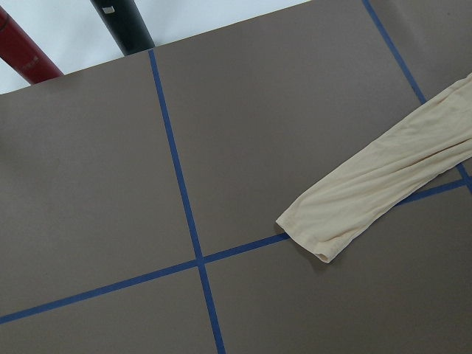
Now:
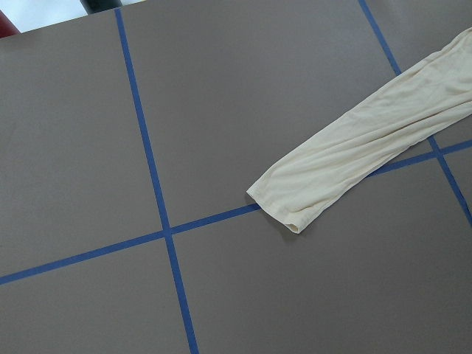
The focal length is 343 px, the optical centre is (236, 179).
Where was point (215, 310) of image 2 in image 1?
[248, 340]
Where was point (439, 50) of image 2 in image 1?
[464, 78]
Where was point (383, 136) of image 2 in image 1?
[411, 165]
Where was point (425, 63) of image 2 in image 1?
[451, 90]
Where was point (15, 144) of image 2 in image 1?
[59, 178]
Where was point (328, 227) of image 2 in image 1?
[358, 256]
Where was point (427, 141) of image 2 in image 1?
[456, 169]
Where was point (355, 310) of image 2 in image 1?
[389, 342]
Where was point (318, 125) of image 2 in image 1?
[344, 155]
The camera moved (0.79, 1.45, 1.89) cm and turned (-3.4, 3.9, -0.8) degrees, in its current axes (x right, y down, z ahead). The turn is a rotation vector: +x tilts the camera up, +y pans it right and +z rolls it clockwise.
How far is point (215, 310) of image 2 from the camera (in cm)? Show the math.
In image 1: (248, 340)
Lens distortion: small
Corrected for the turn = (248, 340) rotated by (3.4, -3.9, 0.8) degrees = (223, 316)
Shift in x = 223 - 215 = 8 px, too small to triangulate
Depth ≈ 44.4 cm
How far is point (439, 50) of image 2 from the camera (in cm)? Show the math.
In image 1: (464, 78)
Lens distortion: small
Corrected for the turn = (464, 78) rotated by (3.4, -3.9, 0.8) degrees = (437, 63)
Shift in y = 63 - 50 = 13 px
Pixels from centre = 63 - 179 = -116 px
Depth = (focal length · move down - pixels from centre · move ahead) / shift = (343 · 1.45 - (-116) · 1.89) / 13 = (497.35 - (-219.24)) / 13 = 716.59 / 13 = 55.1 cm
